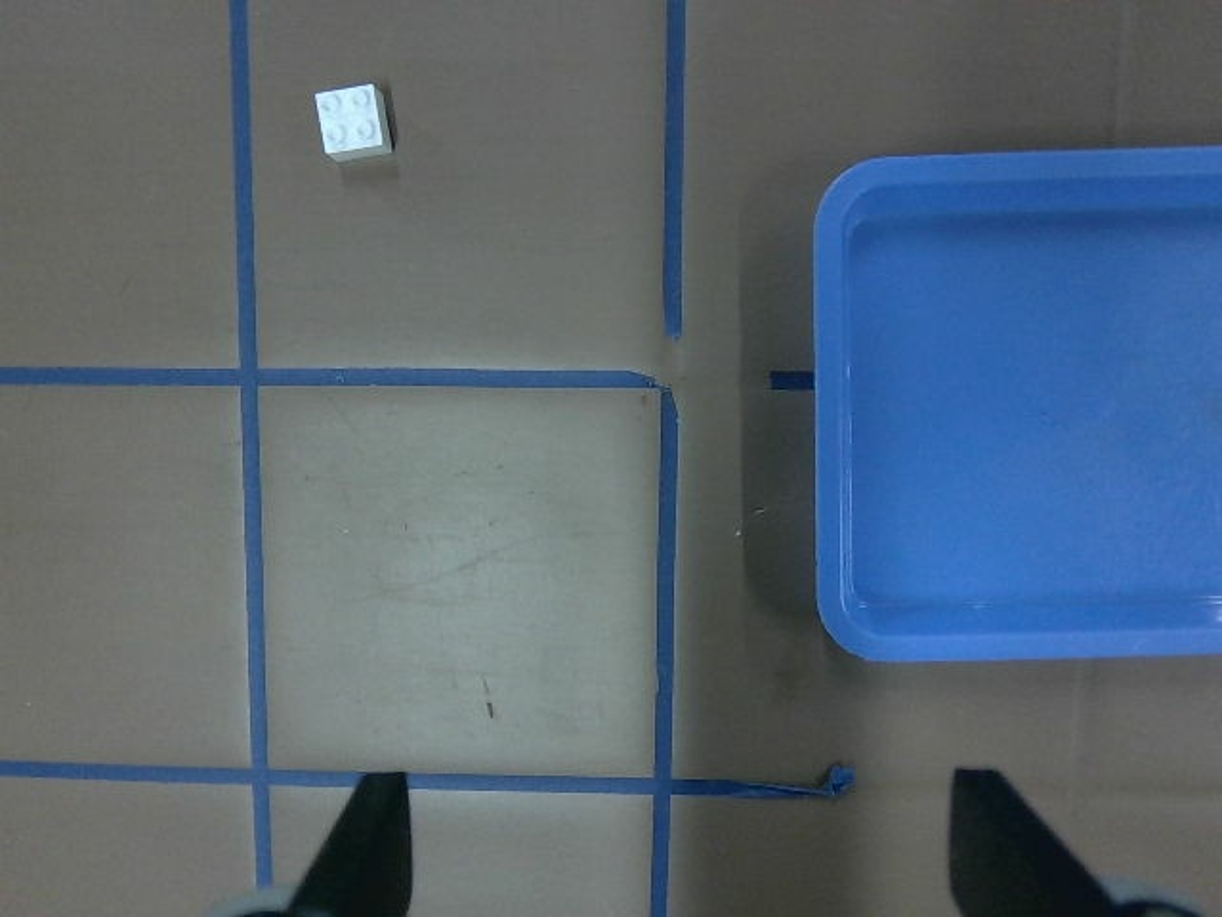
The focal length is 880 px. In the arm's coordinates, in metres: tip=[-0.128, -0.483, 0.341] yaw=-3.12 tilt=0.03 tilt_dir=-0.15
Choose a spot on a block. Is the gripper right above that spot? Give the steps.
Block: pixel (354, 128)
Spot straight below the gripper: (658, 501)
Gap right in the image ≈ -0.166 m
Gap up in the image ≈ 0.208 m
Image right, in the arm's axes = (cos(yaw), sin(yaw)) = (cos(-3.12), sin(-3.12)) = (-1.000, -0.022)
Image up, in the arm's axes = (-sin(yaw), cos(yaw)) = (0.022, -1.000)
Move = gap right × image right + gap up × image up = -0.166 × (-1.000, -0.022) + 0.208 × (0.022, -1.000) = (0.171, -0.204) m
Target = tip + move = (-0.128, -0.483) + (0.171, -0.204) = (0.043, -0.687) m
Distance to move = √(0.171² + (-0.204)²) = 0.266 m
Lined up (within 0.02 m)? 0.266 ≥ 0.02, so no
